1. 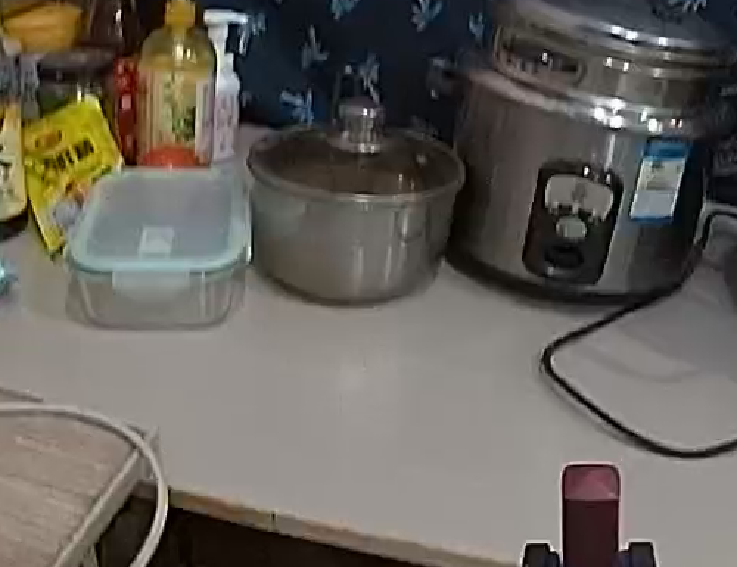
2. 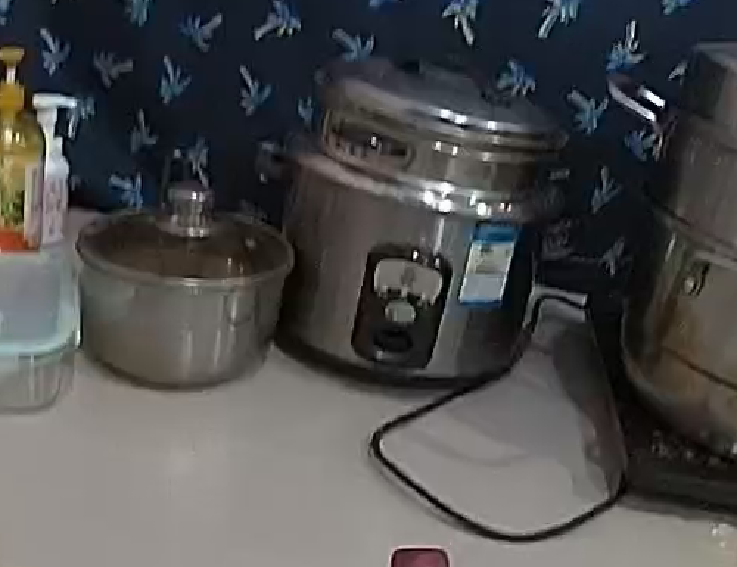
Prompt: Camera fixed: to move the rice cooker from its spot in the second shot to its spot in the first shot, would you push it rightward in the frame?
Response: Yes.

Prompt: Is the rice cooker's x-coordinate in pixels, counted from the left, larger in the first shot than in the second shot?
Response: Yes.

